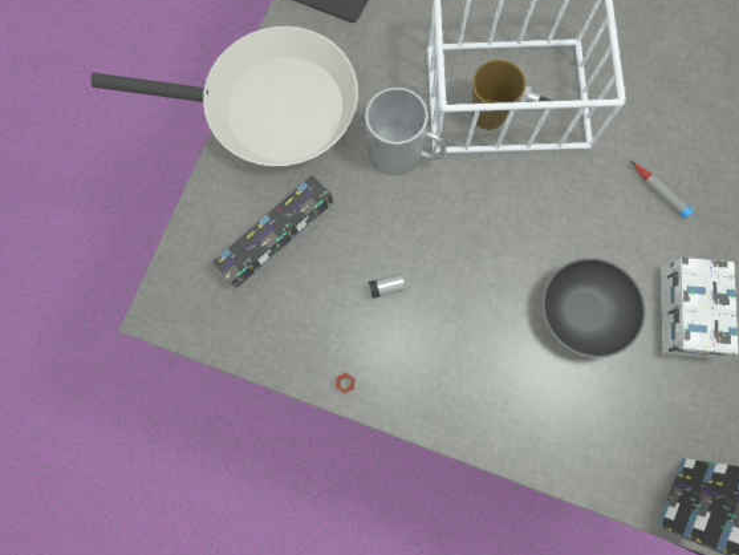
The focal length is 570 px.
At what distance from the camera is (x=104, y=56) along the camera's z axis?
2018 mm

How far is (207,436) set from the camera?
5.558 ft

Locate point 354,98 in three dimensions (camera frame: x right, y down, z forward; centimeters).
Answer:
(-2.2, -27.4, 87.7)

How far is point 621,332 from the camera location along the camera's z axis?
31.69 inches

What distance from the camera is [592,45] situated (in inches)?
33.98

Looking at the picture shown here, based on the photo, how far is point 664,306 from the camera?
0.82 metres

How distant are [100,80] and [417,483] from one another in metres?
1.31

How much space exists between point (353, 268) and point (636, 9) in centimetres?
64.2

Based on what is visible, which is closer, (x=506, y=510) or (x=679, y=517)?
(x=679, y=517)

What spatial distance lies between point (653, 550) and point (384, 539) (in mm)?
760

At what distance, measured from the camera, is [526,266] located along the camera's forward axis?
33.45 inches

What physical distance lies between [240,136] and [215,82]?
0.09 metres

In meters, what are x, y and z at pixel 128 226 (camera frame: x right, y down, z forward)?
(-0.792, -0.167, 1.862)

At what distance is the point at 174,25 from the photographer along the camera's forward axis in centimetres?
203.9

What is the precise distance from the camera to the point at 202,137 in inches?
76.02

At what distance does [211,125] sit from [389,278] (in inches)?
14.19

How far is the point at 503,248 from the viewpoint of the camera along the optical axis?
2.812 feet

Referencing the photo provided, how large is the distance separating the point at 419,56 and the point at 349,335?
475mm

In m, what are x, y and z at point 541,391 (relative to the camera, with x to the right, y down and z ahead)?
(0.246, 0.162, 0.805)
